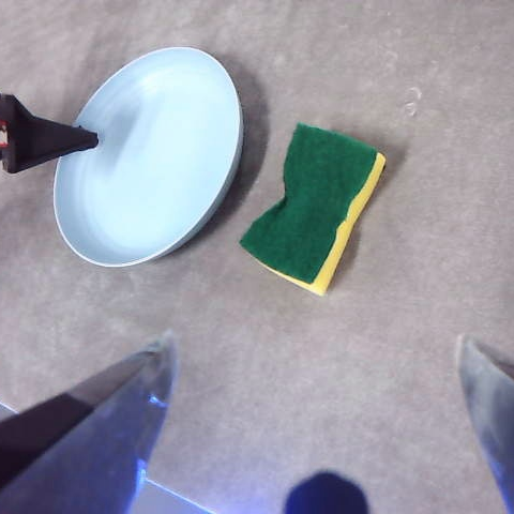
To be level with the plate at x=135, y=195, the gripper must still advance 30.6 centimetres.
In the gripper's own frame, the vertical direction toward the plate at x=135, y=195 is down.
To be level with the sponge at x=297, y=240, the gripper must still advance 18.0 centimetres.
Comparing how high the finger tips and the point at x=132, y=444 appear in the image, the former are higher.
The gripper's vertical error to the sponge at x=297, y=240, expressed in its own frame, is 3.1 centimetres down.
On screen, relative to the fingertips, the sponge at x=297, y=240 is higher.
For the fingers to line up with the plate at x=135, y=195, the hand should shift 16.2 centimetres to the left.
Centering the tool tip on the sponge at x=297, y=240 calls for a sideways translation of 1.4 centimetres to the left.
